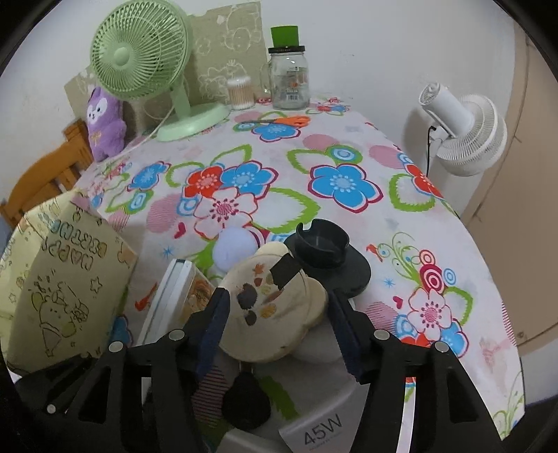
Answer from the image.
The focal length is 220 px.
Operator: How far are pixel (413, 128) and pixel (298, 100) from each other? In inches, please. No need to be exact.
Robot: 19 in
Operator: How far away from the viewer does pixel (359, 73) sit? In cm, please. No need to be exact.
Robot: 42 cm
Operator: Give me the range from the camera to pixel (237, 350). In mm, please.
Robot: 111 mm
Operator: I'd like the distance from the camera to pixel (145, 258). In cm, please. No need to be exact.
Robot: 19 cm
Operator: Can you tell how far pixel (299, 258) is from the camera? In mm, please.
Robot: 144 mm
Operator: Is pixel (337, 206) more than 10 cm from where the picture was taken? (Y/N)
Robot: Y
